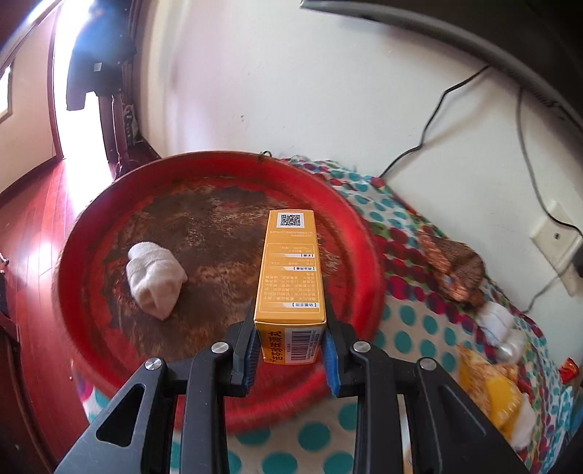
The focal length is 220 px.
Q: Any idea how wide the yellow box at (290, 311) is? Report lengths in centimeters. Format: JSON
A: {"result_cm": 2.9}
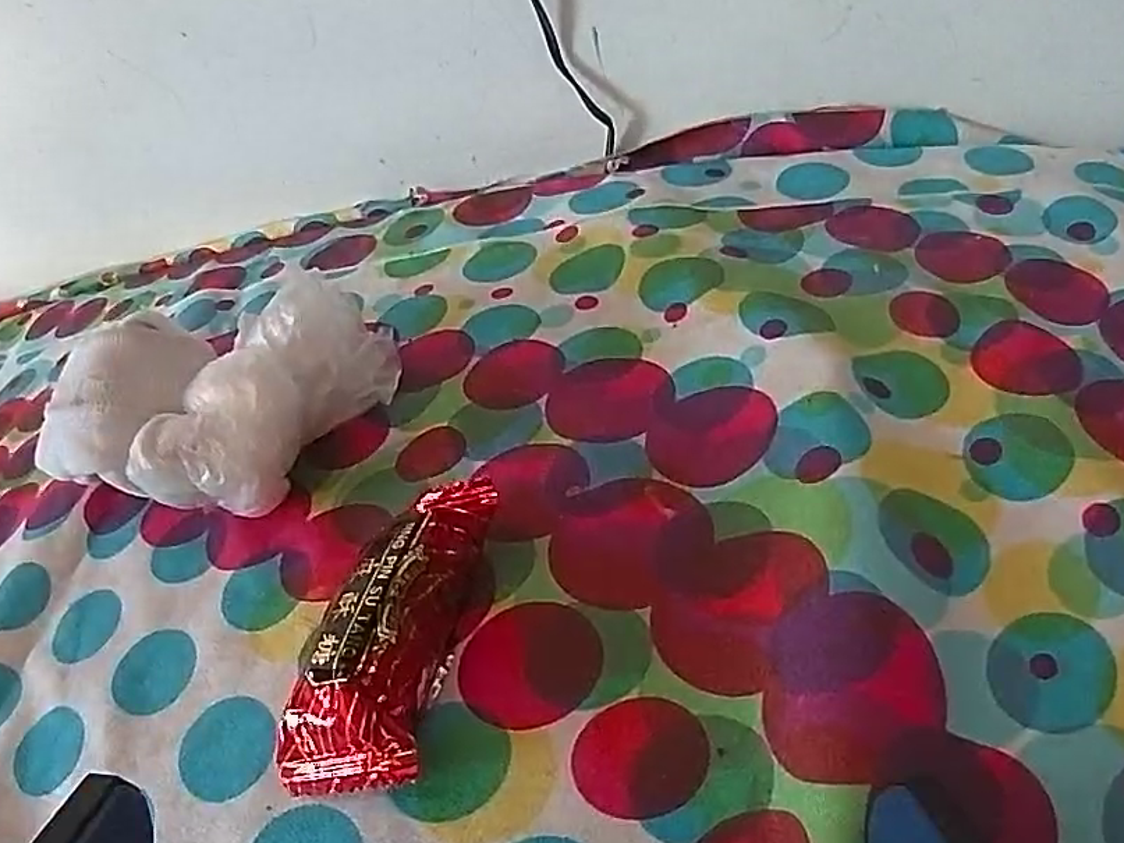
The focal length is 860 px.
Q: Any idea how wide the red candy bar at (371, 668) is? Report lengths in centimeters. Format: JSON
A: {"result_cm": 2.5}
